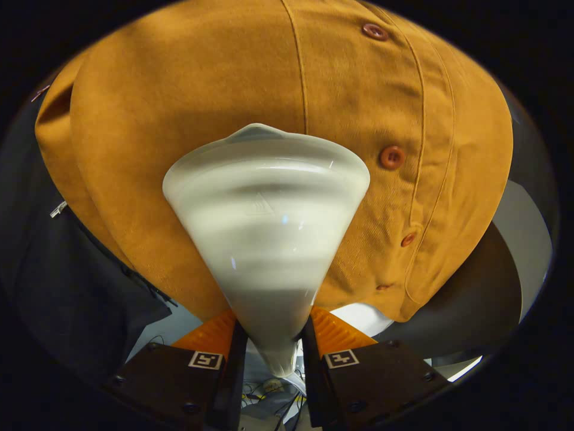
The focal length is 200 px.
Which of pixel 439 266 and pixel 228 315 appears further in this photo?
pixel 439 266

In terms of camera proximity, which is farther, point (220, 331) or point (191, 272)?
point (191, 272)

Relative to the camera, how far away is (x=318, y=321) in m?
0.104

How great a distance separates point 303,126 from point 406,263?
0.533ft

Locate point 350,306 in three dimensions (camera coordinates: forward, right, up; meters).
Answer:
(0.206, 0.080, -0.125)

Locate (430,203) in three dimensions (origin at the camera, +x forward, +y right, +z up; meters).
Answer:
(0.118, 0.108, 0.012)

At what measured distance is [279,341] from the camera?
0.095 metres

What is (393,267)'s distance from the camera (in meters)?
0.155

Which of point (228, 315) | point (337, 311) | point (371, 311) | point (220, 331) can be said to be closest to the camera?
point (220, 331)

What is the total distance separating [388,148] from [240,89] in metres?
0.080

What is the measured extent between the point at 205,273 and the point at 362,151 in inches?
5.18

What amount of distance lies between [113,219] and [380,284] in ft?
0.766

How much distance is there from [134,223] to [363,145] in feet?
0.448

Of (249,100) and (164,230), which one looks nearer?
(249,100)

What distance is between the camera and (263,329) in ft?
0.311

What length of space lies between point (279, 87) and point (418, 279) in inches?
9.52

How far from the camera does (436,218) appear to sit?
12.8 centimetres

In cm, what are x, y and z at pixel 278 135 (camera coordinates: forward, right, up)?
(7.9, -0.3, 4.0)

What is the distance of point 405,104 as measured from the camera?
0.070 meters

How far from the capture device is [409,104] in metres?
0.070

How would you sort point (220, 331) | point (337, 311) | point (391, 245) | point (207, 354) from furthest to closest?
1. point (337, 311)
2. point (391, 245)
3. point (220, 331)
4. point (207, 354)

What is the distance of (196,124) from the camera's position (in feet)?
0.233

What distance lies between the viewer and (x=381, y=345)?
0.208 feet
